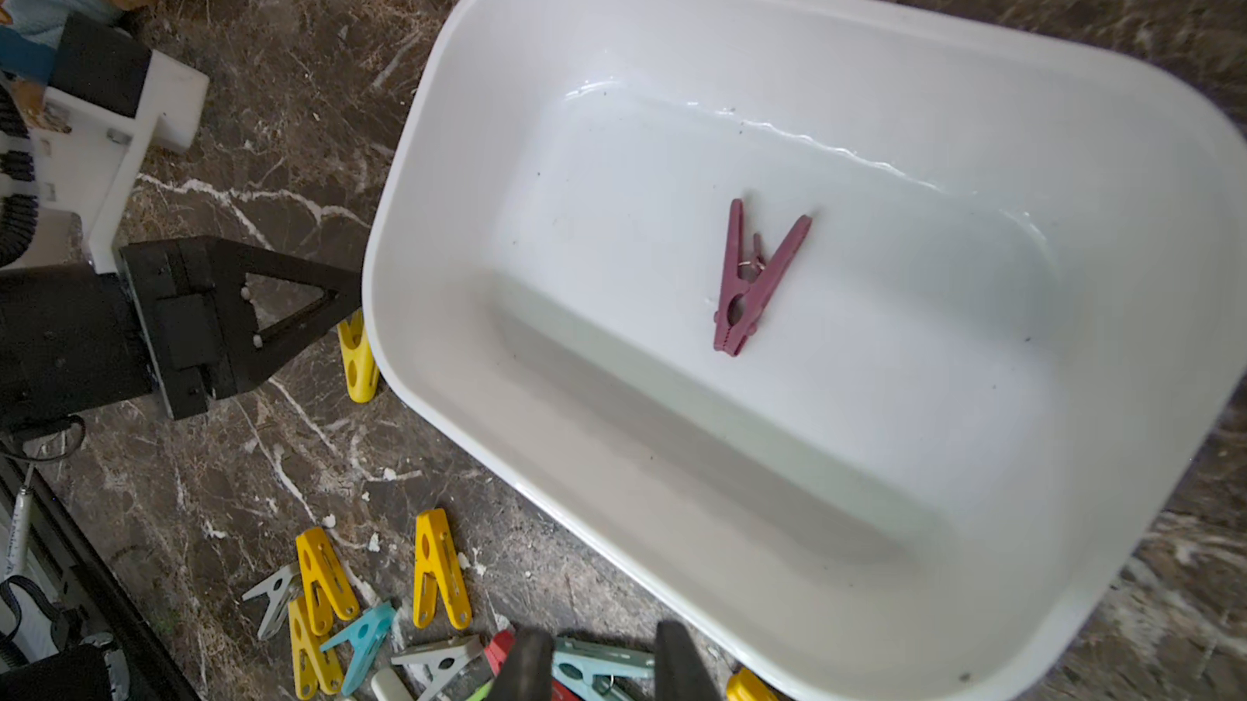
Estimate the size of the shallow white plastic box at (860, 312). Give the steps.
Physical size ~ 24.5 cm
Edge pixels: (434, 50), (1165, 499)
Size in pixels = sqrt((1165 - 434)**2 + (499 - 50)**2) = 858 px
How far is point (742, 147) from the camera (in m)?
0.21
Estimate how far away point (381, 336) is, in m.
0.21
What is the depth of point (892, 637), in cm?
16.1
